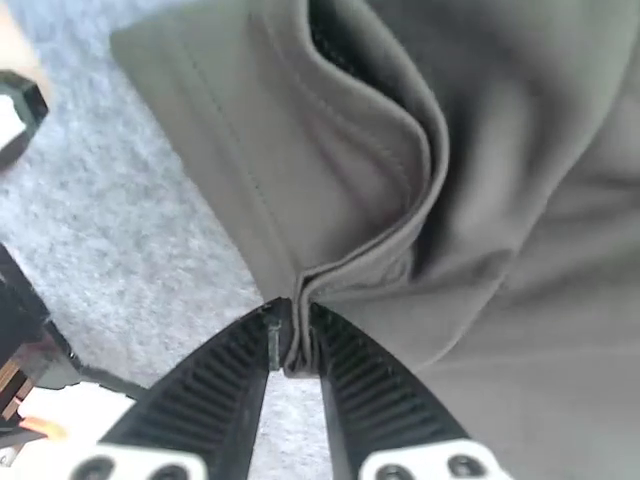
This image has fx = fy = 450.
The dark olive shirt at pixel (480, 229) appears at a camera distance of 0.122 meters.
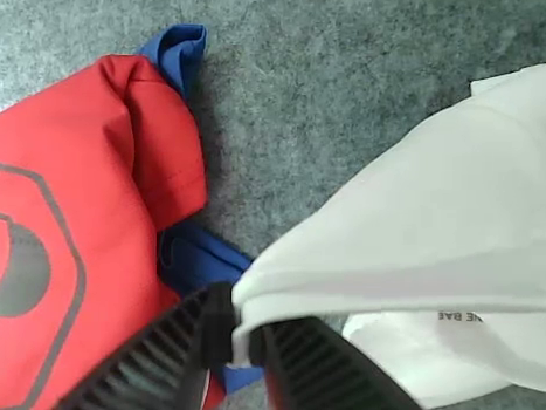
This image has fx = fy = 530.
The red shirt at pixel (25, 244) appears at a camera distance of 0.206 meters.
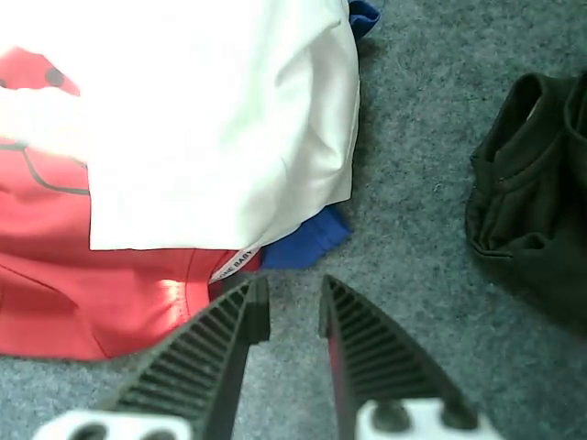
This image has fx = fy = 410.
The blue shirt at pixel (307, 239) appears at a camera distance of 0.235 meters.
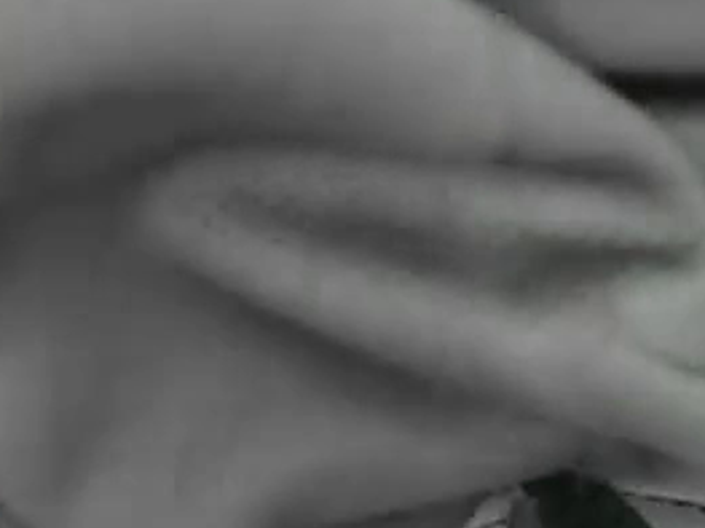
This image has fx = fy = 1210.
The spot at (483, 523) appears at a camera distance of 0.129 meters.
